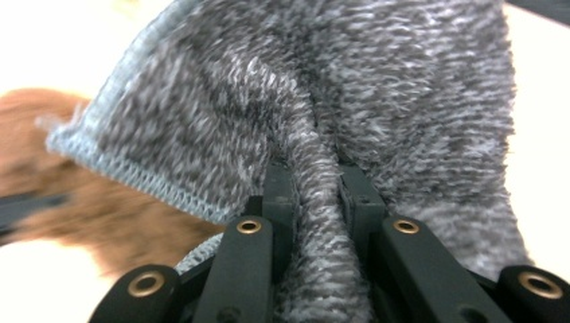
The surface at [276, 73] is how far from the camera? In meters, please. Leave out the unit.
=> 0.094
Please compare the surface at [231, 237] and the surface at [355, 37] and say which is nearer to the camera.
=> surface at [231, 237]
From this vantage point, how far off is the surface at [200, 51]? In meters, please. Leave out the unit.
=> 0.087
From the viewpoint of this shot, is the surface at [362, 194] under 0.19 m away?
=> Yep
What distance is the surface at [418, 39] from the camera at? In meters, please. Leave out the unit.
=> 0.085
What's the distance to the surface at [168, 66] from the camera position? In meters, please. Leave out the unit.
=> 0.083
